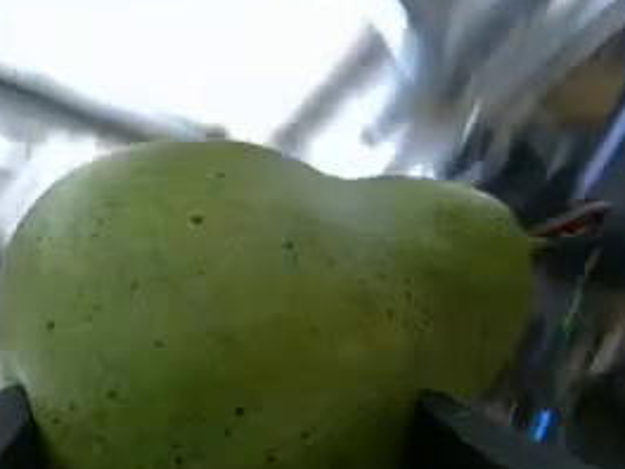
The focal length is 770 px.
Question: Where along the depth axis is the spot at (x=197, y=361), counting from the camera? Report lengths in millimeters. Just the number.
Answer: 92

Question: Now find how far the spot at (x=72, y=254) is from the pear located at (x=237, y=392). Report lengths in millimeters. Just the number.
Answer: 29

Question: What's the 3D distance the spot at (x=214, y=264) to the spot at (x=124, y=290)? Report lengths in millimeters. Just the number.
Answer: 12

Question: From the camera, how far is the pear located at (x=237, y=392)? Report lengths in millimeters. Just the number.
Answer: 93

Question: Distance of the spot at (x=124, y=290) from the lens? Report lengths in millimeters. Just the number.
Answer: 95

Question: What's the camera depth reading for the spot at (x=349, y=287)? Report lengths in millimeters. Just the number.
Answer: 102

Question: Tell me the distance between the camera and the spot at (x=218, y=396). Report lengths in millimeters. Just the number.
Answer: 92

